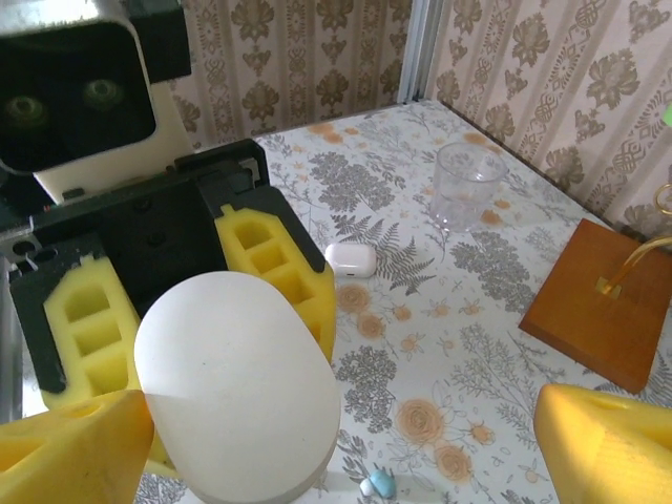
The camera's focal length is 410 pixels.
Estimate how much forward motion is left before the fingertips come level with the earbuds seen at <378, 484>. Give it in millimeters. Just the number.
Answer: 141
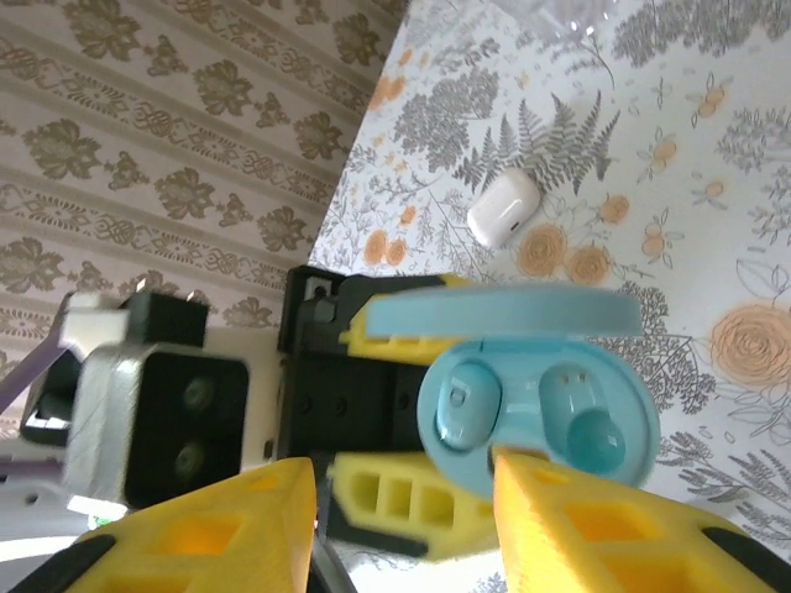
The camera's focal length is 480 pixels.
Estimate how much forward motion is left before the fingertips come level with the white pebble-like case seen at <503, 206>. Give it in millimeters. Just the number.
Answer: 284
